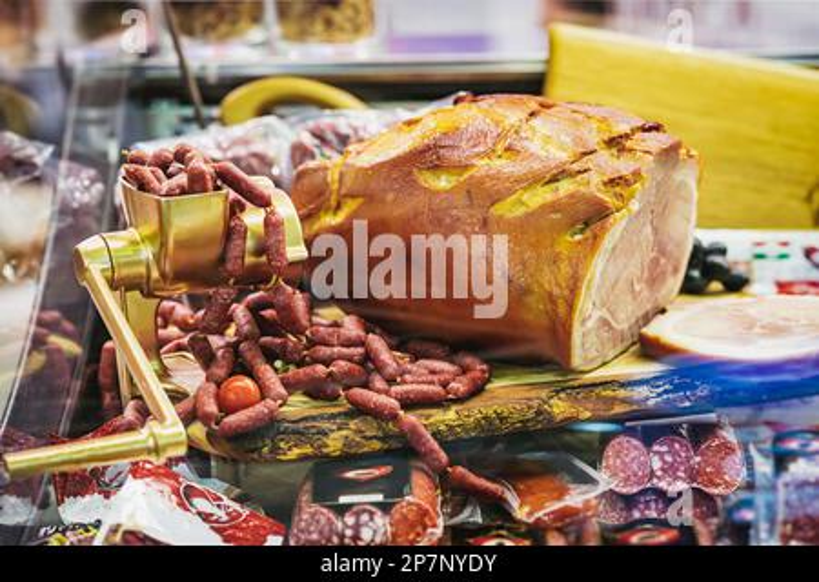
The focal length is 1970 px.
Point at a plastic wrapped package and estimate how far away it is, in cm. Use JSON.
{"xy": [159, 504], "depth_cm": 151.1}
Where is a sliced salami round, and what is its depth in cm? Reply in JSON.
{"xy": [719, 464], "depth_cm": 156.3}
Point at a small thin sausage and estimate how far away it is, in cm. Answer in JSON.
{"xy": [275, 242], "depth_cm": 155.2}
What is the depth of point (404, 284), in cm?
163.1
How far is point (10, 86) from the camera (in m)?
1.94
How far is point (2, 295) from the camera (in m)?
1.73
